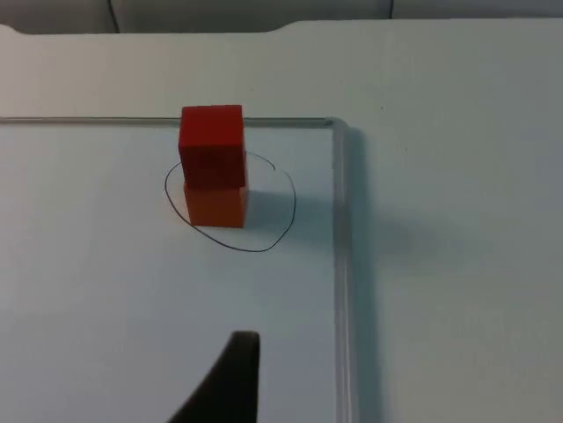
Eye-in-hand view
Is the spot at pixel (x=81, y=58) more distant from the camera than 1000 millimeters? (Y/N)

N.

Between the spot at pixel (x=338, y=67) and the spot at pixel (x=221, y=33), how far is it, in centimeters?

Estimated: 17.6 centimeters.

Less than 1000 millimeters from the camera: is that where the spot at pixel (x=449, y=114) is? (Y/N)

Y.

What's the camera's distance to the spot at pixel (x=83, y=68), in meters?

0.687 meters, roughly.

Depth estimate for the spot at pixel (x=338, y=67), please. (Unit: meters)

Maybe 0.671 meters.

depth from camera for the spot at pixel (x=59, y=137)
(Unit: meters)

The spot at pixel (x=59, y=137) sits about 0.589 meters away.

